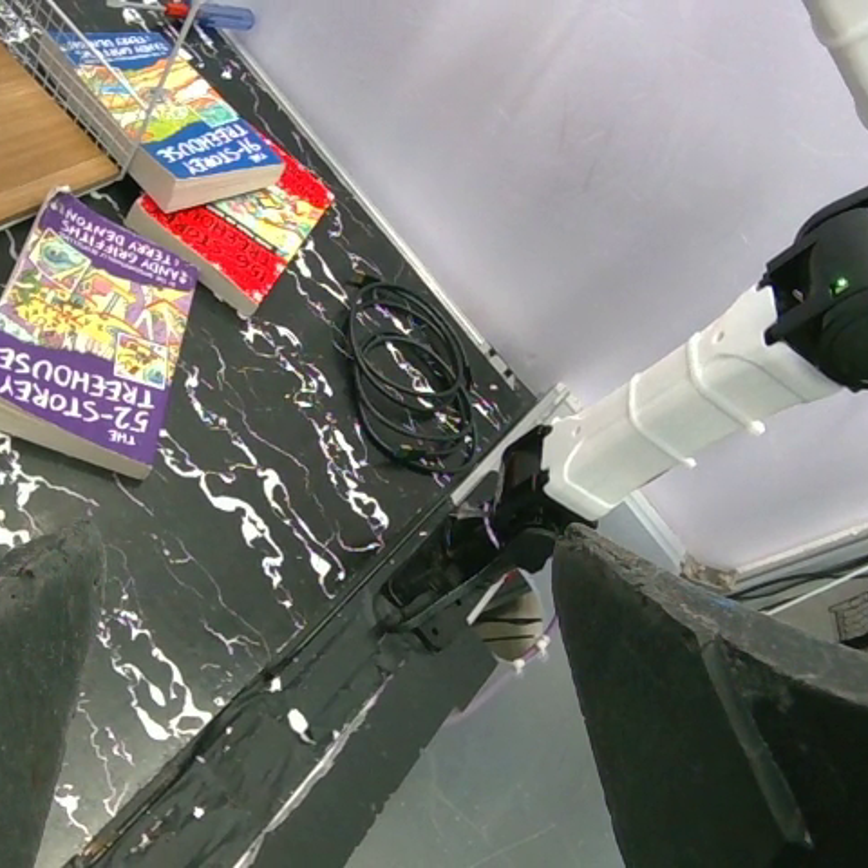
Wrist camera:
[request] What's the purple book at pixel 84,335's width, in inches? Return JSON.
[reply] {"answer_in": 5.0}
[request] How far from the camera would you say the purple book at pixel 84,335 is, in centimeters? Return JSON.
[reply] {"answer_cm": 55.2}
